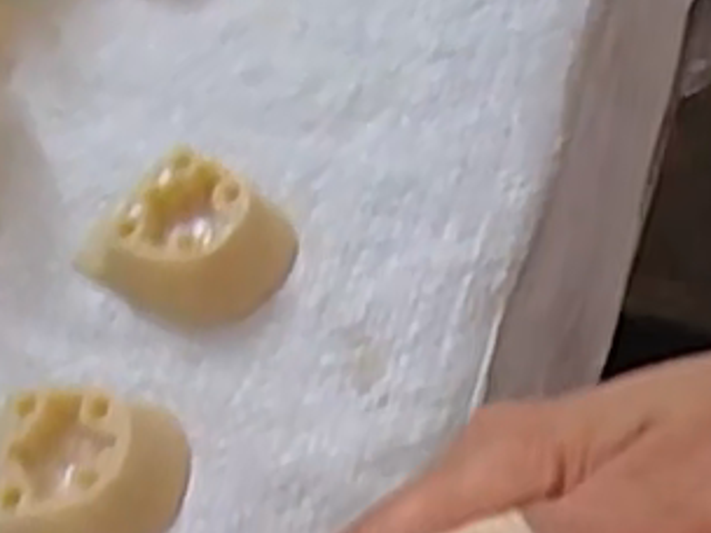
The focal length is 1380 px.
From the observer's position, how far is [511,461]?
8.77 inches

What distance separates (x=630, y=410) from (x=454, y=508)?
33mm

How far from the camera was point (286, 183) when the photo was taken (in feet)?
1.117

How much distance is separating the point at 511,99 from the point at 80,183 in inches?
4.29

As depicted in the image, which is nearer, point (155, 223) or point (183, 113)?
point (155, 223)

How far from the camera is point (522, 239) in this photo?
327 millimetres

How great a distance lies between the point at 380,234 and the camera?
0.332 meters

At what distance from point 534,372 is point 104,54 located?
140 mm

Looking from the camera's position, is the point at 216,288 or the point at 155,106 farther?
the point at 155,106

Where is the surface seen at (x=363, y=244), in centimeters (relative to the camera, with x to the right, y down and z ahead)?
(0.2, -0.5, 33.0)

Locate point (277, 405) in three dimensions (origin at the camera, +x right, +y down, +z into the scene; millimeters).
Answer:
(-17, 31, 309)

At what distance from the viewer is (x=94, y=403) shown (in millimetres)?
297

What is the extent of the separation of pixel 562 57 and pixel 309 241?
8.2 cm

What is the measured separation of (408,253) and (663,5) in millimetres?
144

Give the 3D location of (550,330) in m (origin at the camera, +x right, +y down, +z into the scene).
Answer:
(0.049, 0.016, 0.343)

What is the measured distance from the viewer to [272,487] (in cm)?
29.7

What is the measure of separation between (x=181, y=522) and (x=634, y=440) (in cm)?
11.3

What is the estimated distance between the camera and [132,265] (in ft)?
1.039

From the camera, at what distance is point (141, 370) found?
0.318m

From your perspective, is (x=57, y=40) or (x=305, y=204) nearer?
(x=305, y=204)

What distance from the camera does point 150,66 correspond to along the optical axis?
0.368m
